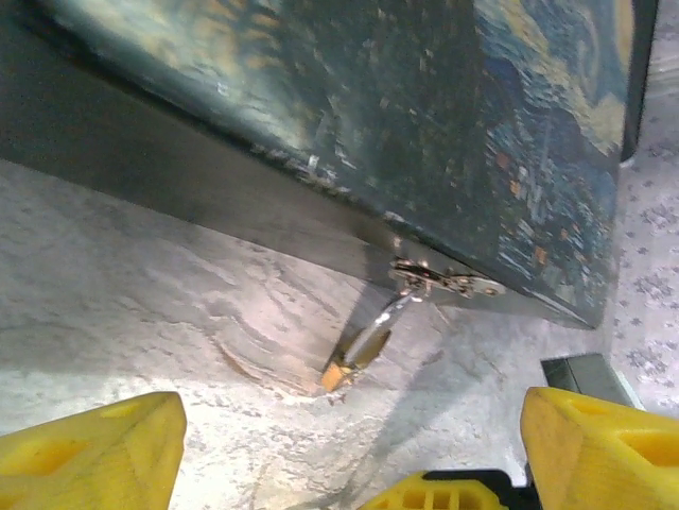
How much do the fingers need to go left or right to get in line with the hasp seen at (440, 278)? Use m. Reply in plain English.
The horizontal offset in the image from the tool tip to the hasp seen at (440, 278) is 0.027 metres right.
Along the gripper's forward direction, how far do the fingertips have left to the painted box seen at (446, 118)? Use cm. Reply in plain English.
In the gripper's forward direction, the gap from the tips to the painted box seen at (446, 118) measures 2.8 centimetres.
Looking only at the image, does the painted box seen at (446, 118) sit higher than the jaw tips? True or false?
True.
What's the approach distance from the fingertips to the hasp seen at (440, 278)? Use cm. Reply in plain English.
Counting only the direction the gripper points, the hasp seen at (440, 278) is ahead of the jaw tips by 4.1 centimetres.
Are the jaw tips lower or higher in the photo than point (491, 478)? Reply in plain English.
The jaw tips are higher in the photo.
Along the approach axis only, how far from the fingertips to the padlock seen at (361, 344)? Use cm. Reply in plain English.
The remaining forward travel before the fingers are even with the padlock seen at (361, 344) is 5.3 centimetres.
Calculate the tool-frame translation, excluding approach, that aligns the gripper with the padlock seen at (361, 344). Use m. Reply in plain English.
The alignment correction needed for the padlock seen at (361, 344) in the tool frame is 0.004 metres right and 0.022 metres down.
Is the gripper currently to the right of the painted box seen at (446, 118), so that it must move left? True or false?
False
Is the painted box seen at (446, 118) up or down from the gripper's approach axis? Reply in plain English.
In the gripper frame, pointing straight at the painted box seen at (446, 118) requires the gripper to move up.
